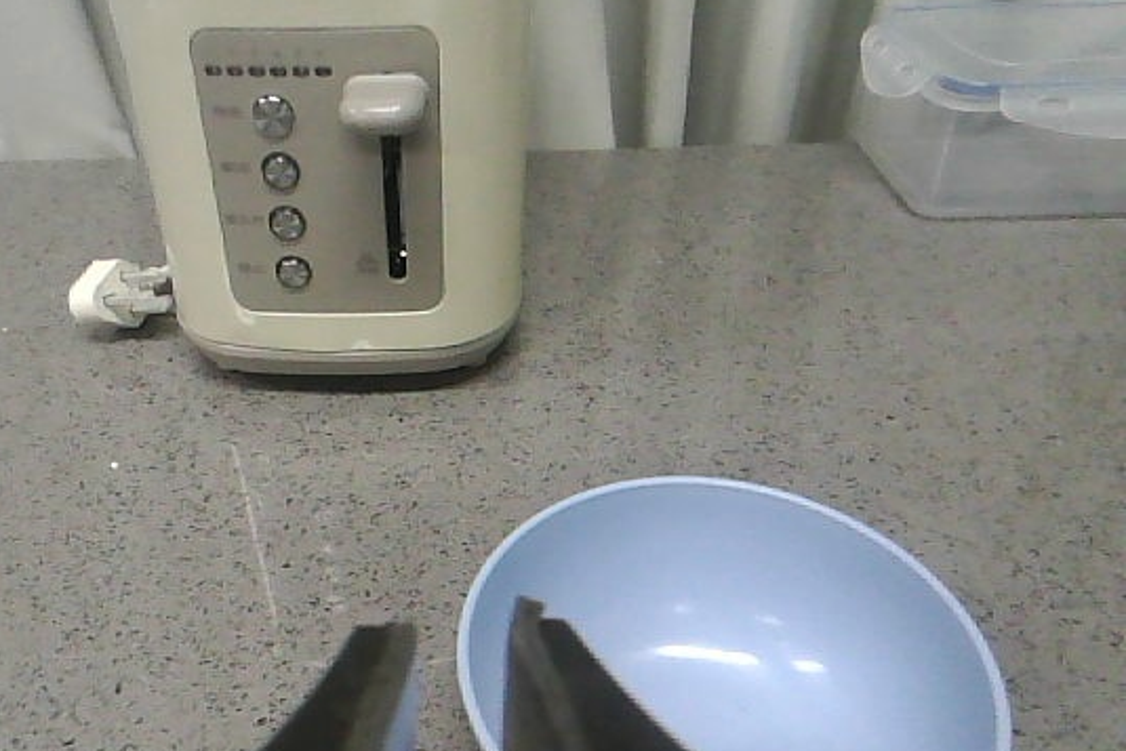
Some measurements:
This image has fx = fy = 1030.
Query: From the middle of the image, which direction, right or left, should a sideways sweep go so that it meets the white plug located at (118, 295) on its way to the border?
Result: left
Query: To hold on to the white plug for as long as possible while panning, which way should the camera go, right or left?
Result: left
